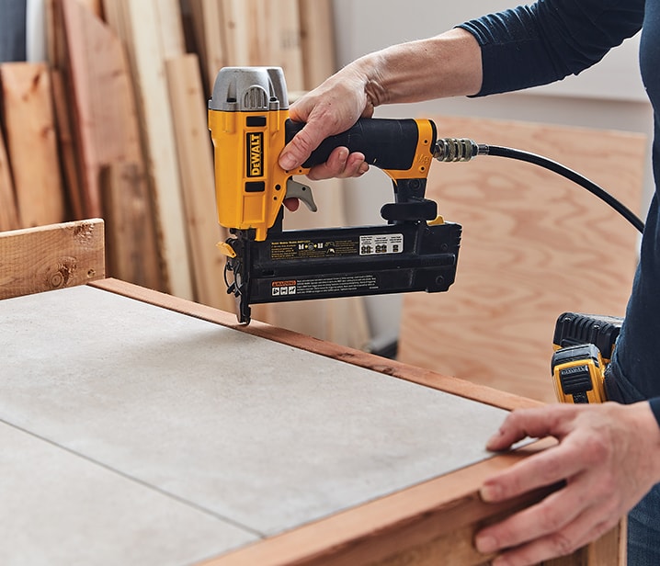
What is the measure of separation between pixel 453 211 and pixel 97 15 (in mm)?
1303

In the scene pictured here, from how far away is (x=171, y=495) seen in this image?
3.26 feet

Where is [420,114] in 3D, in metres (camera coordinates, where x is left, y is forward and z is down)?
(-0.33, 3.59, -0.61)

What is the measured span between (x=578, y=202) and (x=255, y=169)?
5.84 ft

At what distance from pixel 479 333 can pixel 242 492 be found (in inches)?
91.4

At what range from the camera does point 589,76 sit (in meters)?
3.11

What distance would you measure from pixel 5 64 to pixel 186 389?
1981mm

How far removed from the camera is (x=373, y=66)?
1696 millimetres

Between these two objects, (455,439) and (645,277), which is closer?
(455,439)

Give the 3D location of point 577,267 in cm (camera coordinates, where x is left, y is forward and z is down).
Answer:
(-75, 303, -5)

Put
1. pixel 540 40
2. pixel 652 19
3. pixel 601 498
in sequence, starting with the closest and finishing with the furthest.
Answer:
1. pixel 601 498
2. pixel 652 19
3. pixel 540 40

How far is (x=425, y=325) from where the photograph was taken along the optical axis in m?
3.38

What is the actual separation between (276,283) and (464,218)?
1793 mm

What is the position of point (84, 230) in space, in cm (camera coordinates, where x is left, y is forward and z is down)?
(44, 179, -9)

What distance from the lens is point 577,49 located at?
1.72 meters

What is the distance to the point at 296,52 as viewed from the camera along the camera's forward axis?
360 cm

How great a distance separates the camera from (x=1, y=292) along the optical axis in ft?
5.54

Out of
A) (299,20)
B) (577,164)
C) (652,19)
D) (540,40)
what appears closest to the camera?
(652,19)

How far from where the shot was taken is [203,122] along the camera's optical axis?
335cm

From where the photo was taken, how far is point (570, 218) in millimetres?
3045

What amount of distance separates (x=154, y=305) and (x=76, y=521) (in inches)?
29.5

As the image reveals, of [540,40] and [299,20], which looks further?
[299,20]

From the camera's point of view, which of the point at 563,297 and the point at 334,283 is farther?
the point at 563,297
